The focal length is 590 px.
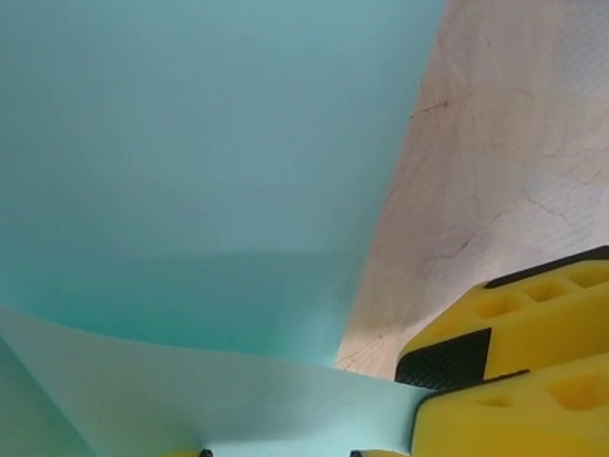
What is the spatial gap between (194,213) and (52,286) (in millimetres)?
25

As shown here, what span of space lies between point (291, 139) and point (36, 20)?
1.97 inches

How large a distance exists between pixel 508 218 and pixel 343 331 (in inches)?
3.84

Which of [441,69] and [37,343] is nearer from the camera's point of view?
[37,343]

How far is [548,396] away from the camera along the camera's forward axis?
0.10m

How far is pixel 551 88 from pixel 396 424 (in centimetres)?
14.0

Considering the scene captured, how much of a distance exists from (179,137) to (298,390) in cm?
5.2

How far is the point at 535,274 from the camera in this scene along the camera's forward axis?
0.15 meters

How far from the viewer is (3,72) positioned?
0.07 metres

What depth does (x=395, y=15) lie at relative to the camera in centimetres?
12.1

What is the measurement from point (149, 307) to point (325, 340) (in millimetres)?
56

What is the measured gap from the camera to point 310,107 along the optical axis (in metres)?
0.11

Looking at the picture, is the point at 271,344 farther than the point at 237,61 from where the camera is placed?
Yes

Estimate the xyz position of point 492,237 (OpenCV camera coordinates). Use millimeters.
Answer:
(64, 3, 203)

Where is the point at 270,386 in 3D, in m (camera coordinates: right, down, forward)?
(-0.006, 0.029, 0.105)

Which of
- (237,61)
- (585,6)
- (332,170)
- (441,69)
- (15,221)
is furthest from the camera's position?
(585,6)

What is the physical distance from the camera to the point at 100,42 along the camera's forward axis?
0.240ft

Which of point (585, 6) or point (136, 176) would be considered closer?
point (136, 176)

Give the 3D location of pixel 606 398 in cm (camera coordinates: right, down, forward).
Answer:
(5.2, 2.9, 10.2)

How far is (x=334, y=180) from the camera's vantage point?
0.12 m

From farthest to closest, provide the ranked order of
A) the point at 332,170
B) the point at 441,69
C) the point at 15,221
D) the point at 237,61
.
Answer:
the point at 441,69 > the point at 332,170 > the point at 237,61 > the point at 15,221

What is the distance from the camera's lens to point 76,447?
0.09 meters

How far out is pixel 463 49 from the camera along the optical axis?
14.8 cm
